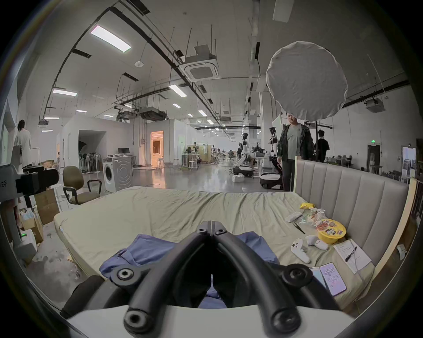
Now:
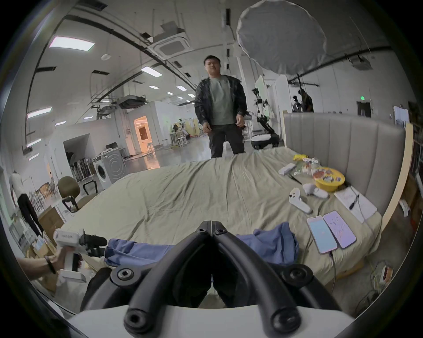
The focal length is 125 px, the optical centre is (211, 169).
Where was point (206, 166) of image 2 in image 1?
[215, 200]
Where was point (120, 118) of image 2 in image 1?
[138, 126]
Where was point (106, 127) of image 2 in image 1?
[123, 131]
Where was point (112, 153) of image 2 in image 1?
[123, 159]
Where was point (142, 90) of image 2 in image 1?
[165, 105]
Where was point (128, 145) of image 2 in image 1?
[140, 154]
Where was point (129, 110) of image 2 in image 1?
[148, 121]
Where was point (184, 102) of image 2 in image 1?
[202, 127]
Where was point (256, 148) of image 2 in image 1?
[264, 188]
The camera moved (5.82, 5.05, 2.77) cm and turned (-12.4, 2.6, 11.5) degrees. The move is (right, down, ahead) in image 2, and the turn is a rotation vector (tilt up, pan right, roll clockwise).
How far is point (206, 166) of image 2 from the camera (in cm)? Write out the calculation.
Same point in image 1: (215, 200)
Lens distortion: small
Corrected for the turn = (215, 200) rotated by (12.4, -2.6, -11.5) degrees = (213, 172)
Disparity in x = 213 - 206 = 7 px, too small to triangulate
Estimated depth ~ 106.1 cm
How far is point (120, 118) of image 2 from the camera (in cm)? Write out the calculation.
Same point in image 1: (138, 126)
Lens distortion: too large to triangulate
Estimated depth ~ 593.9 cm
